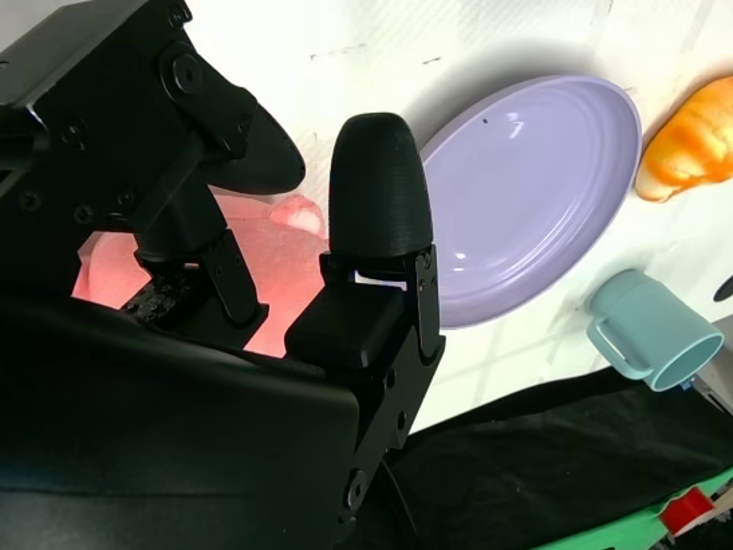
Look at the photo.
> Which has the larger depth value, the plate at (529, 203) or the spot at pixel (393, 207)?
the plate at (529, 203)
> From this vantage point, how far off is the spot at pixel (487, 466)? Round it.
approx. 85 cm
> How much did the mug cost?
The photo can't tell me that.
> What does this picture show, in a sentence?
A black robotic gripper reaches over a white surface holding a shallow lavender dish, a soft pink object, a bread-like item and a blue-green mug.
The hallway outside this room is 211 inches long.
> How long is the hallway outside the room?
211 inches
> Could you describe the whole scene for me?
A black mechanical gripper fills the left side of the view, partly covering a soft pink object on a white surface. An oval-looking lavender dish sits near the middle, with a golden bread-like item and a blue-green mug to its right. Black material and a strip of green run along the bottom right.
